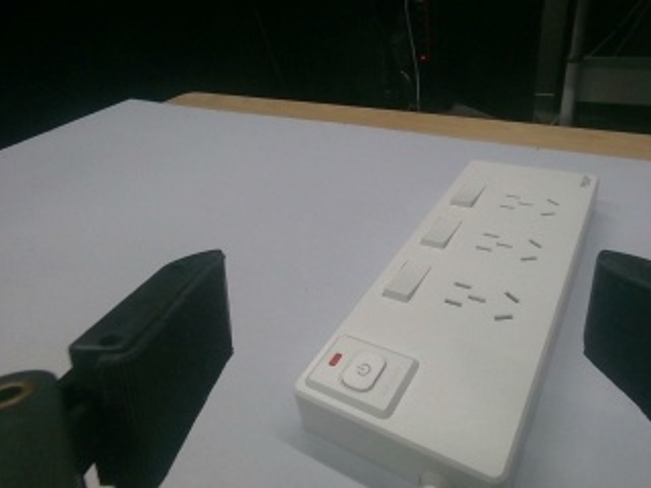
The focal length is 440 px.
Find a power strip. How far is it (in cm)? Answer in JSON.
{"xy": [416, 387], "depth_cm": 16.8}
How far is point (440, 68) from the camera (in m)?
2.105
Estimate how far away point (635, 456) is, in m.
0.160
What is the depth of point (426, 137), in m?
0.419
